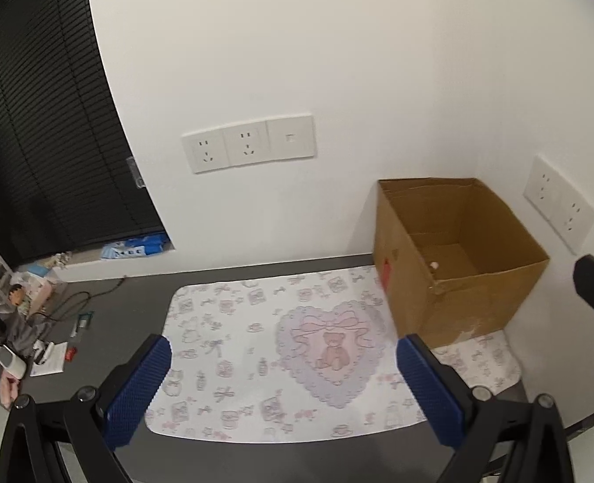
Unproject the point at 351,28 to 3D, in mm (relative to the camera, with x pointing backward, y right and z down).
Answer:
(-347, 97, -363)

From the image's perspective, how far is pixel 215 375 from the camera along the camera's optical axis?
1.543ft

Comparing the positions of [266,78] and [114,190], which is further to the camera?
[114,190]

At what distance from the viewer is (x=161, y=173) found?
510 millimetres

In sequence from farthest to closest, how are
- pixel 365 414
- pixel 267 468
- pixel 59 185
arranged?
pixel 59 185 → pixel 365 414 → pixel 267 468

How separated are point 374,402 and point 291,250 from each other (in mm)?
405

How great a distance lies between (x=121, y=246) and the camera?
2.131ft

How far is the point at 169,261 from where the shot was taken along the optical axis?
2.220ft

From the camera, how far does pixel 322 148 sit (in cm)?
50.1

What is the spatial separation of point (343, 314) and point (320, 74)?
0.475m

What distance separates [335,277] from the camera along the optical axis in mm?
639

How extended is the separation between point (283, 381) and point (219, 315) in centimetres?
22.1

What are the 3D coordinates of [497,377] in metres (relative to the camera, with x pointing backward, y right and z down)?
(-0.381, 0.412, 0.265)

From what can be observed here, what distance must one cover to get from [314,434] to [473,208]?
23.80 inches

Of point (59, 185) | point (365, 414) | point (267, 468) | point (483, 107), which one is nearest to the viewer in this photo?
point (267, 468)

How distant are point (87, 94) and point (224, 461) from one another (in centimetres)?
78.6

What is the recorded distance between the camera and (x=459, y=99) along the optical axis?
41.9 centimetres

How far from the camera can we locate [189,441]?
36.4cm

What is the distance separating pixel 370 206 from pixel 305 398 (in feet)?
1.394

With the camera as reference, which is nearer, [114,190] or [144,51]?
[144,51]

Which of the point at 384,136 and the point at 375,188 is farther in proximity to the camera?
the point at 375,188

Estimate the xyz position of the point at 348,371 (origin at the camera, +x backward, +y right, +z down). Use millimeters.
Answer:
(-458, 98, 241)

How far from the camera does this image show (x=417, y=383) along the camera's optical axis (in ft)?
0.283
